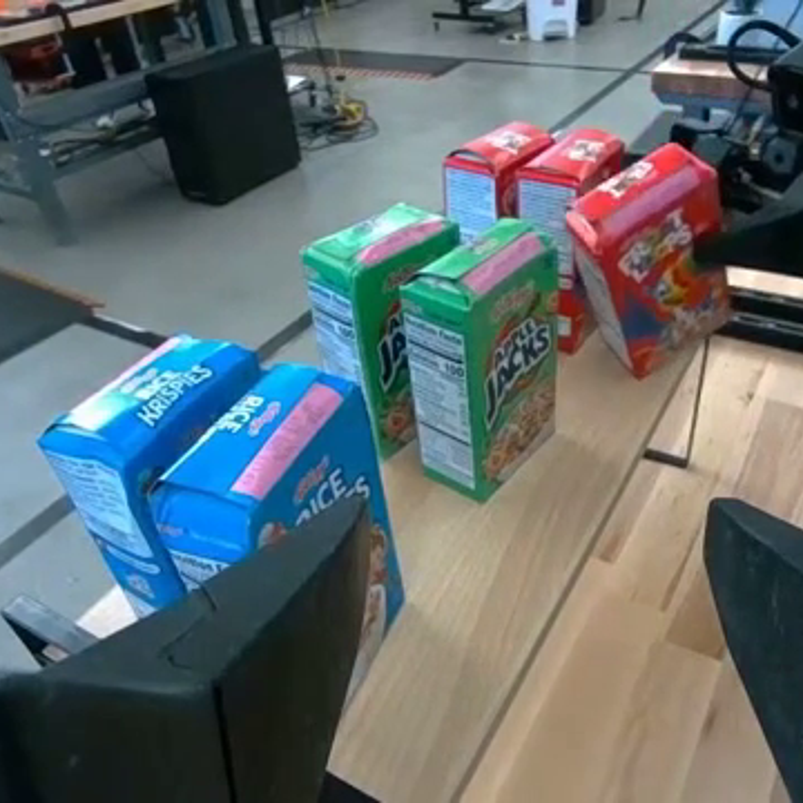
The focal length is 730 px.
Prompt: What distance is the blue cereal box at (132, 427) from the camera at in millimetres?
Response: 245

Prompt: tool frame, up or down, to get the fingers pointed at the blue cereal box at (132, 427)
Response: down

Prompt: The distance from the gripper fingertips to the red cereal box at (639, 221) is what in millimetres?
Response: 296

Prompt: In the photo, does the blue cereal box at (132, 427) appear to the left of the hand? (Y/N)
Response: Y

